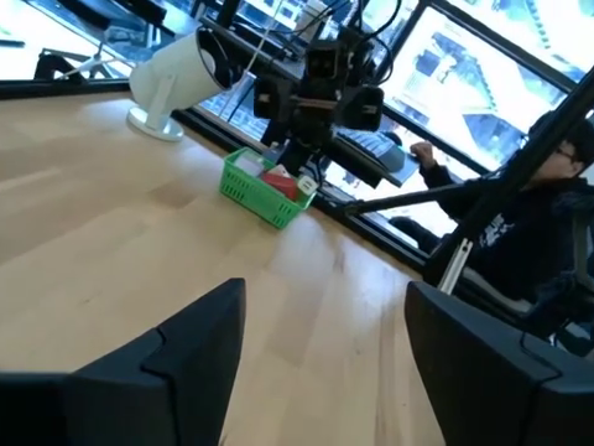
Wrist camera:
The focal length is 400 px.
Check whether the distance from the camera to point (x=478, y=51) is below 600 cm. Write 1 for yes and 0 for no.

1

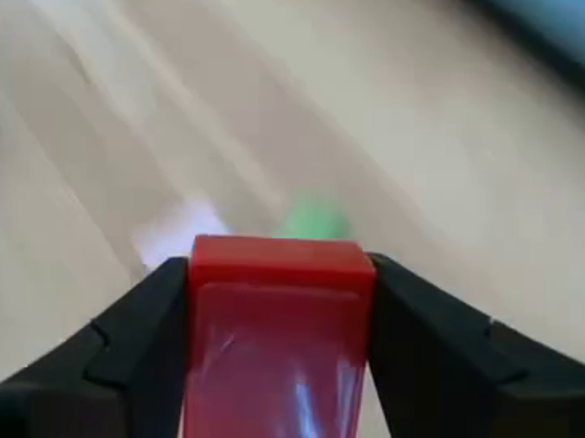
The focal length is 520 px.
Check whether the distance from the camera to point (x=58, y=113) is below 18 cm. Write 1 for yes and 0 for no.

0

